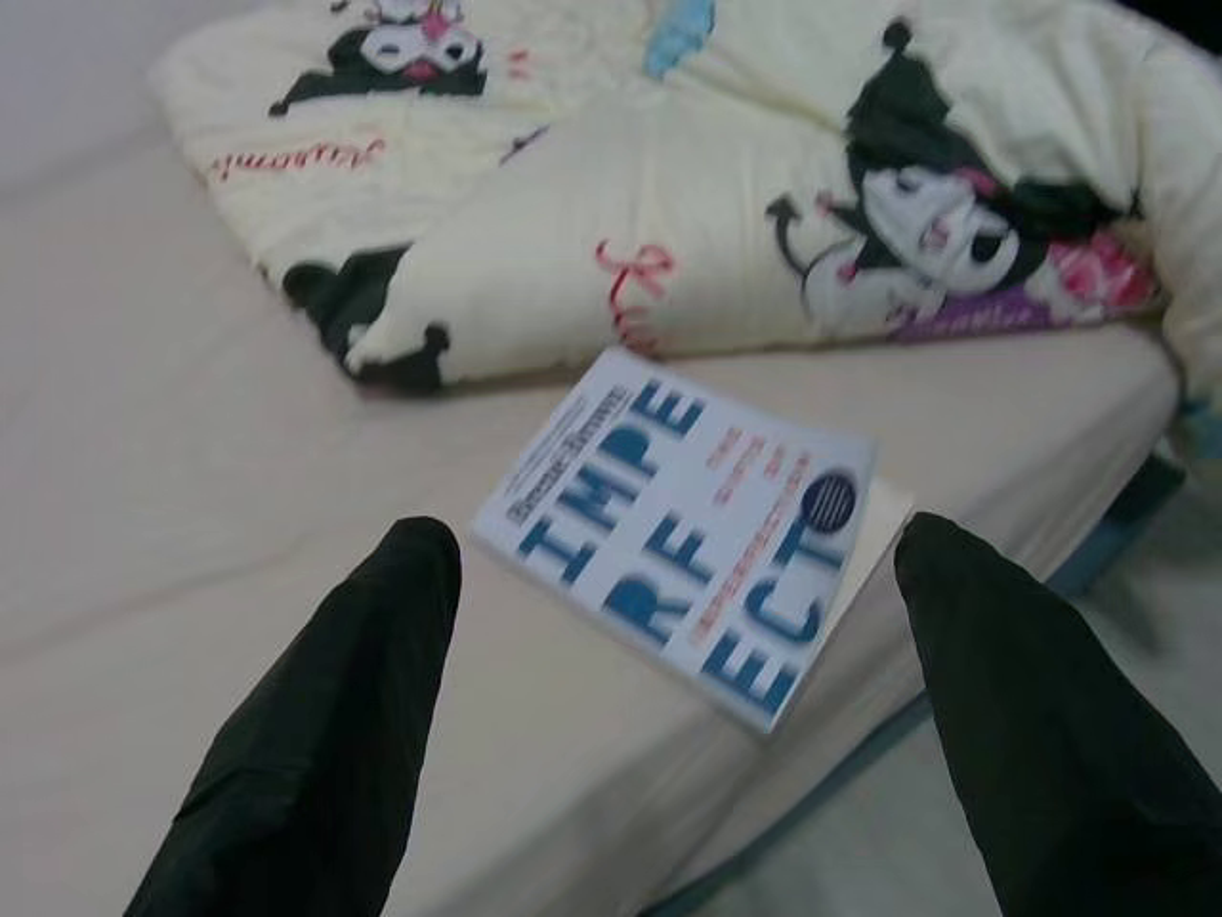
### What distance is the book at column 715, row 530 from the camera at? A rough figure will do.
0.41 m

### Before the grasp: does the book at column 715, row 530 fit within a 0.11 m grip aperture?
no

